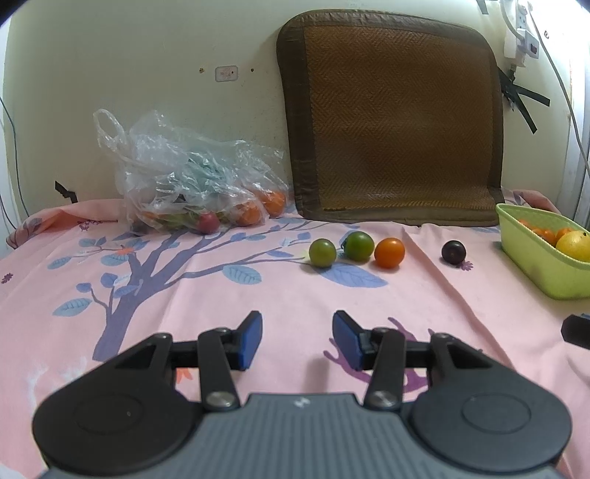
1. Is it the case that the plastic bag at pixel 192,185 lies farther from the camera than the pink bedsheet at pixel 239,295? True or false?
True
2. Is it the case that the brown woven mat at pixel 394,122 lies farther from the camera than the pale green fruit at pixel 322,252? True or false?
True
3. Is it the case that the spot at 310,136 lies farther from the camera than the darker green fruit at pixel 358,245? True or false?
True
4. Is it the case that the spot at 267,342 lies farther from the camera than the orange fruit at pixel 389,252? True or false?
False
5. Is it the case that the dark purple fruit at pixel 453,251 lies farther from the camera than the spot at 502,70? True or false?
False
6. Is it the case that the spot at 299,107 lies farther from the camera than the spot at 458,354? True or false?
True
